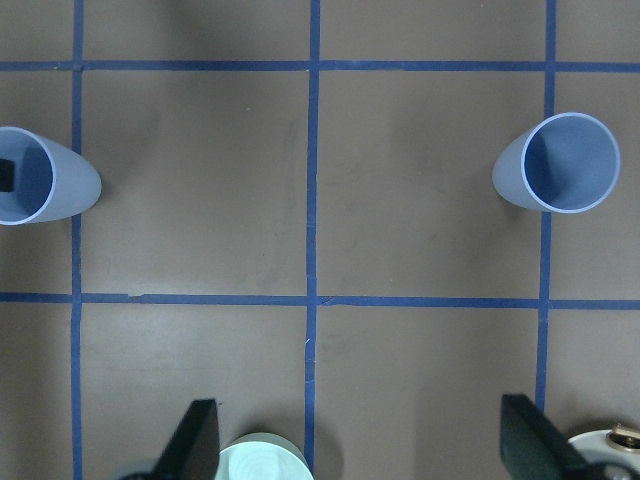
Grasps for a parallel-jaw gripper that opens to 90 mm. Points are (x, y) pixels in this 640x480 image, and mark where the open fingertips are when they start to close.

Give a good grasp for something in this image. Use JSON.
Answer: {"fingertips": [[542, 115], [564, 219]]}

